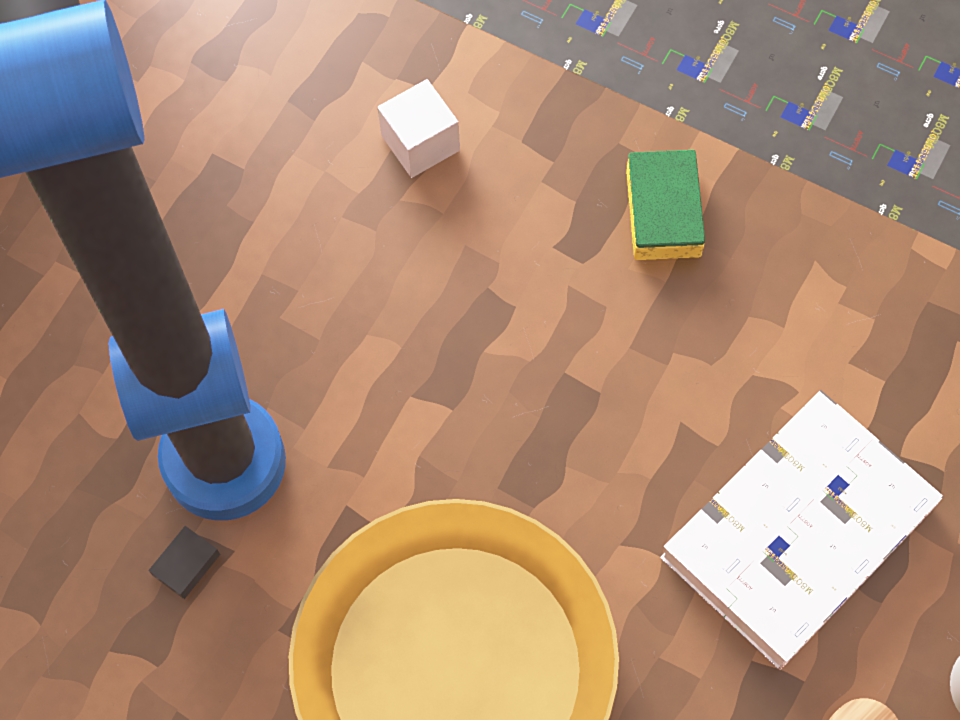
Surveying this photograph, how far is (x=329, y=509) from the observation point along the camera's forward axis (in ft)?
4.211

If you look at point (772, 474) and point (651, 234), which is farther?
point (651, 234)

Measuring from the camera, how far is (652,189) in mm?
1350

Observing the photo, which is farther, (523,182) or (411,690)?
(523,182)

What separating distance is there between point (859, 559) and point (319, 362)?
0.451 metres

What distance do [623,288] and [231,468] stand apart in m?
0.355

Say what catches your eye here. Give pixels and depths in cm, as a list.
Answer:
- block (184, 562): 125.3 cm
- book (800, 528): 123.8 cm

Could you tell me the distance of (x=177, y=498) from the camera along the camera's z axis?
1264 millimetres

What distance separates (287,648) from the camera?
1243 mm

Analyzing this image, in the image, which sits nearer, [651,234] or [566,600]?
[566,600]

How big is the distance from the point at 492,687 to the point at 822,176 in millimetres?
1414

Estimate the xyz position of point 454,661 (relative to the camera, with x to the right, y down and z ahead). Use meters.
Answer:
(-0.019, 0.226, 1.233)

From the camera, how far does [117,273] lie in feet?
3.052

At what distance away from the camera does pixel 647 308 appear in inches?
52.87

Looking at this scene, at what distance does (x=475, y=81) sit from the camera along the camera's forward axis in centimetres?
142.7

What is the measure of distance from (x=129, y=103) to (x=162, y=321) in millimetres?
221

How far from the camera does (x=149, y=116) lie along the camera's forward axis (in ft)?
4.656

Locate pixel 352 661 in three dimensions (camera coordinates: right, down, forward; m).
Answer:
(-0.096, 0.227, 1.234)
